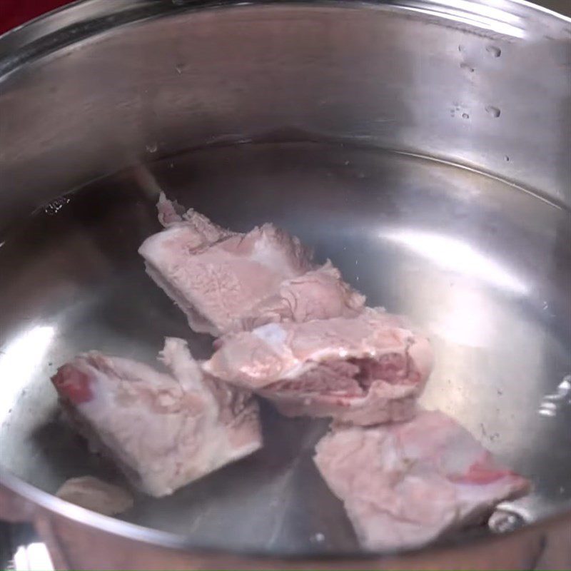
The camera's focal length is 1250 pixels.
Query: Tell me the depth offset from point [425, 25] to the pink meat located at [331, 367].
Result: -7.5 cm.
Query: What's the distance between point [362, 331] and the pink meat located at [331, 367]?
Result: 2.2 cm.
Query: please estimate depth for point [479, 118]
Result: 55.0 cm.
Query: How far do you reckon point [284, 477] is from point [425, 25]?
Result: 20.1 cm.
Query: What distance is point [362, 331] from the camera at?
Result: 45.7 cm.
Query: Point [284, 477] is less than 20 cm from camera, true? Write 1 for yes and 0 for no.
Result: 0
